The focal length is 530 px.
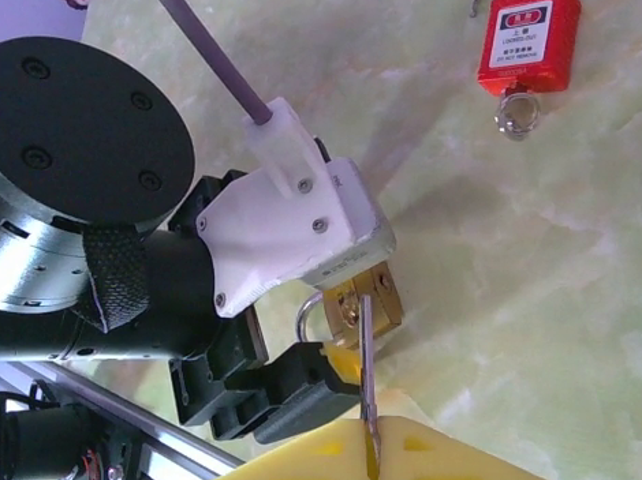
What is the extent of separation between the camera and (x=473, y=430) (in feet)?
0.81

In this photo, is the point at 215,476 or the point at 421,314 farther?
the point at 215,476

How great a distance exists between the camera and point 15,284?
0.491 feet

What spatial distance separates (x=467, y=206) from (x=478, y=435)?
4.43 inches

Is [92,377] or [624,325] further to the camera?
[92,377]

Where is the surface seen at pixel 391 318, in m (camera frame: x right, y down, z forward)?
(0.037, 0.041, 0.277)

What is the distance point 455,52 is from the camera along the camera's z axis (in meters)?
0.29

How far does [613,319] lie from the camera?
0.21 m

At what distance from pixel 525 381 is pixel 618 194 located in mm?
92

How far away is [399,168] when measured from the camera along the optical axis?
30.6 cm

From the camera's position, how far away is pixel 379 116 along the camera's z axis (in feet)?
1.06

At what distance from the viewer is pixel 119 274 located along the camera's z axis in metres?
0.15

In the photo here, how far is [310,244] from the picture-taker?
0.20m

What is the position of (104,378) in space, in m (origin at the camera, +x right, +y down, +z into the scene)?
(-0.202, 0.130, 0.513)

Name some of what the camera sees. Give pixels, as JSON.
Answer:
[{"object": "key", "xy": [365, 359]}]

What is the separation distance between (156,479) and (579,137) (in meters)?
0.39

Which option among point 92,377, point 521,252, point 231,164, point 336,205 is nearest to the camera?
point 336,205

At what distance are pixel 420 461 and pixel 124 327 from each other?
0.16 meters
